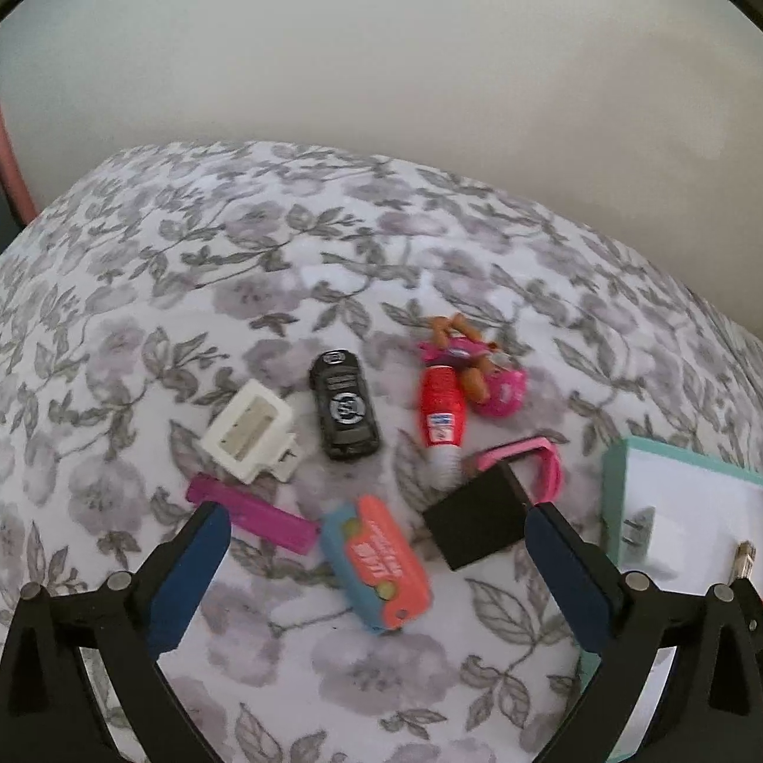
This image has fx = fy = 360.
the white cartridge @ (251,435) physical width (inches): 2.1
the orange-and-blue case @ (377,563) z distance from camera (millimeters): 166
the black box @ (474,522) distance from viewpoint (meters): 0.165
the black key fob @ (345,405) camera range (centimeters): 19.8
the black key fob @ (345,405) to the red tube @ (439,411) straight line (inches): 2.2
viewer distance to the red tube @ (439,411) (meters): 0.208
